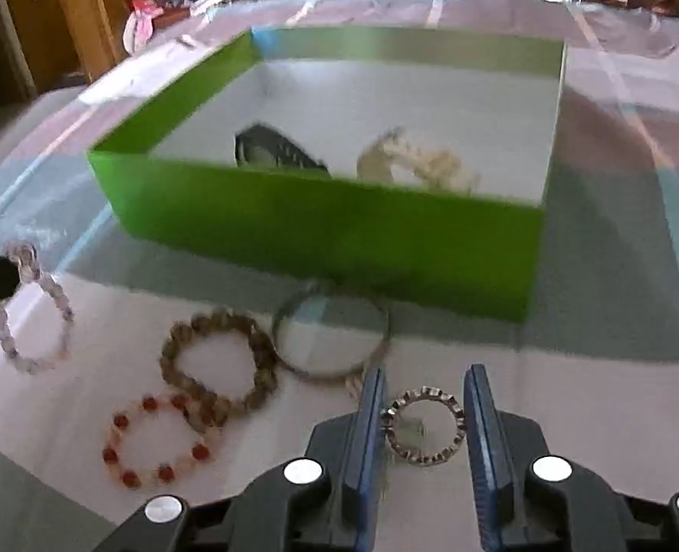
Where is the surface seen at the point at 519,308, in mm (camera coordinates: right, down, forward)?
(83, 16, 209)

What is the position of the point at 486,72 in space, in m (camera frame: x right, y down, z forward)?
(0.107, -0.155, 0.322)

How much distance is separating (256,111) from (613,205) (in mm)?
306

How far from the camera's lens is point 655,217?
9.62 inches

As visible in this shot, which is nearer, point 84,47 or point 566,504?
point 566,504

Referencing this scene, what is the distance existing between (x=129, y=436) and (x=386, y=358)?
0.136 meters

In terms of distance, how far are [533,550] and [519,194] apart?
24.5 centimetres

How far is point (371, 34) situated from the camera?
342 mm

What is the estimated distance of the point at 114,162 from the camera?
258 mm

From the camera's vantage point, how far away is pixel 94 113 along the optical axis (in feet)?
1.692

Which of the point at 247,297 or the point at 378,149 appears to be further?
the point at 247,297

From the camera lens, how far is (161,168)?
24.0 centimetres

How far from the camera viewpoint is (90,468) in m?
0.202

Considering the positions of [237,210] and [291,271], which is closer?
[237,210]

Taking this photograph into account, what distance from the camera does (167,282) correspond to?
0.281 m

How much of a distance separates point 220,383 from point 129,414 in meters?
0.054

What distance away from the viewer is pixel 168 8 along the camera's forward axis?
2530mm

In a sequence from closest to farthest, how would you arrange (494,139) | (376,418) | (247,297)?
(376,418) < (247,297) < (494,139)

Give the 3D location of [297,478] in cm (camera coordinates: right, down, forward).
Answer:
(-0.8, 3.5, 7.7)

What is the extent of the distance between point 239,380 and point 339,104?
10.10 inches

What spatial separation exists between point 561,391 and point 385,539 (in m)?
0.099

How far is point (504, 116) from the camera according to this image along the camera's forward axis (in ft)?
1.082

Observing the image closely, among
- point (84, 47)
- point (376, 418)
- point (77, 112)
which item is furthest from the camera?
point (84, 47)
